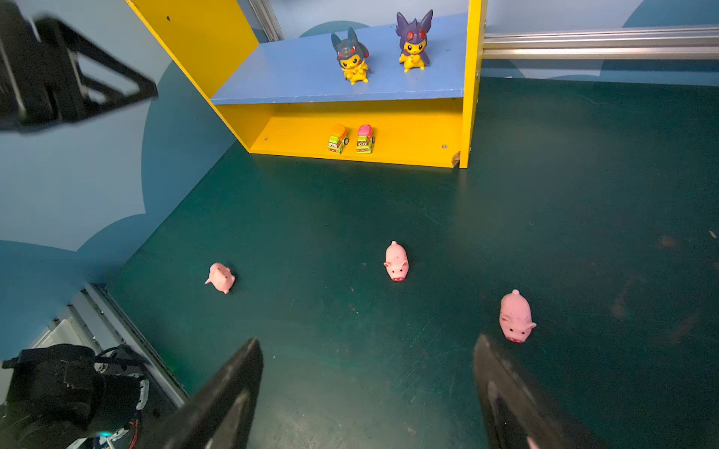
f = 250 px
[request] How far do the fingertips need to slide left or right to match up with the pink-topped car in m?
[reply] Should be 0.007 m right.
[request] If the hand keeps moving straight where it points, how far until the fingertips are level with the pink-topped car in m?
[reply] About 0.439 m along the axis.
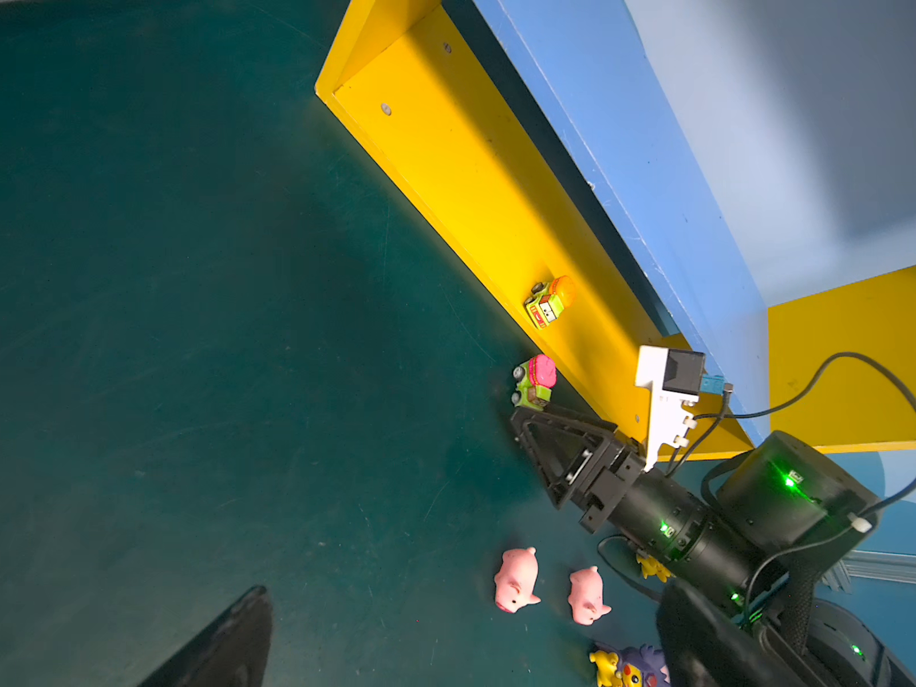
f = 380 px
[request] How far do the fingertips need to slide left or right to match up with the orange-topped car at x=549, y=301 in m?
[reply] Should be 0.079 m right.
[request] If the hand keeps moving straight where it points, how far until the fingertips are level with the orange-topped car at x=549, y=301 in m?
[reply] About 0.292 m along the axis.
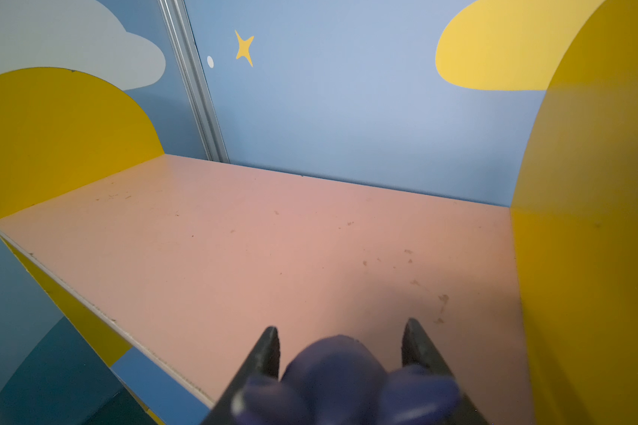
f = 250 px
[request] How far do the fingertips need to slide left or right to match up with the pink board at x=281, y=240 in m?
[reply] Should be 0.039 m left.
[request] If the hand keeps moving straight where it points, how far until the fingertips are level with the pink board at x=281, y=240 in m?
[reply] About 0.101 m along the axis.
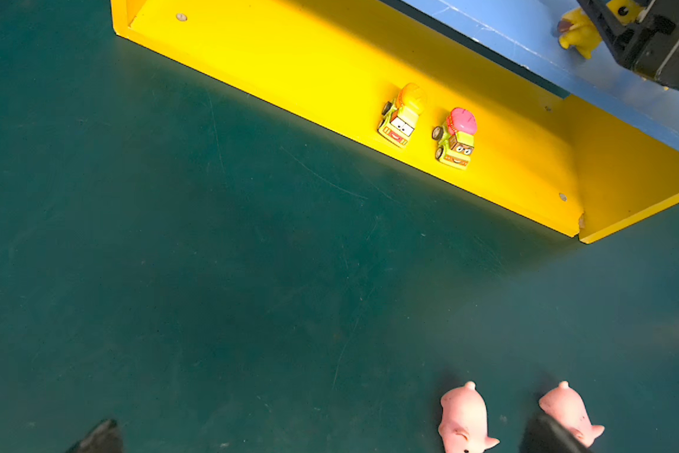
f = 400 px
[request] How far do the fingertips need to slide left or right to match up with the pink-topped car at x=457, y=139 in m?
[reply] Should be 0.122 m right.
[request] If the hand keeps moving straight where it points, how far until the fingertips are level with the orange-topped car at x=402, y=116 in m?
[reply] About 0.279 m along the axis.
